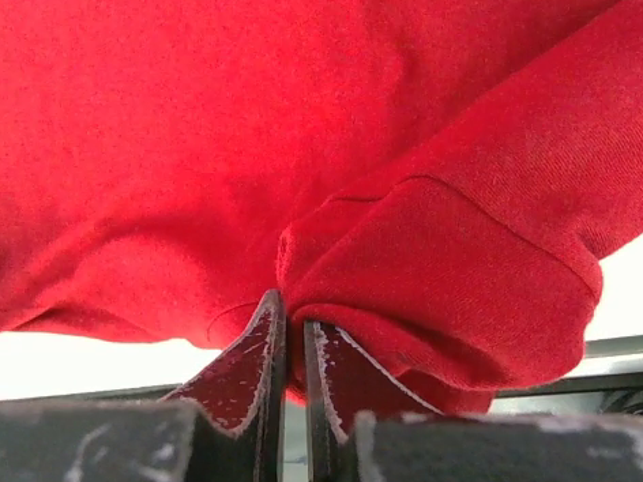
From the camera, how far is the surface at [275, 192] in inches?
Answer:
10.2
Compute the depth of the surface at [38, 10] in camera coordinates. Give it in inches.
Answer:
11.1
What's the camera's distance to the surface at [255, 213] in inches?
Answer:
10.7
is the surface at [327, 97] more distant from the lens than the surface at [616, 153]
Answer:
yes
Along the viewing direction, how far away is the surface at [234, 245] in inches?
Answer:
11.0
i need the depth for the surface at [67, 260]
Give it in inches.
Answer:
13.8
Roughly how far is the surface at [275, 192] from the surface at [255, 213] in the actual scene in inches?
Answer:
0.7
